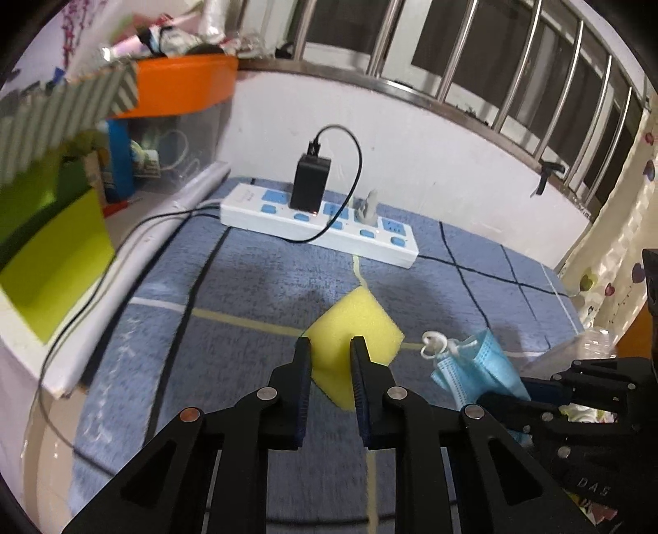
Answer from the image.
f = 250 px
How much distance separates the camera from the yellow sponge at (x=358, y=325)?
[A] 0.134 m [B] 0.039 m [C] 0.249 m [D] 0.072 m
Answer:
A
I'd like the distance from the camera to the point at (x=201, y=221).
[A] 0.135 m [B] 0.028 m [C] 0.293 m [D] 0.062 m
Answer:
C
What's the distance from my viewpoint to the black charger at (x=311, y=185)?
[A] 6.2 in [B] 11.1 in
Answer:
B
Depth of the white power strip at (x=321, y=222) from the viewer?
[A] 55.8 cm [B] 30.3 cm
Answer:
B
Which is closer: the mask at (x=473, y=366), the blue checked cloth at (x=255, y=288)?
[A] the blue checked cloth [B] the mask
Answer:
B
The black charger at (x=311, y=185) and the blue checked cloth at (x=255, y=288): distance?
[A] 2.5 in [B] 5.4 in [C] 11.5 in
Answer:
B
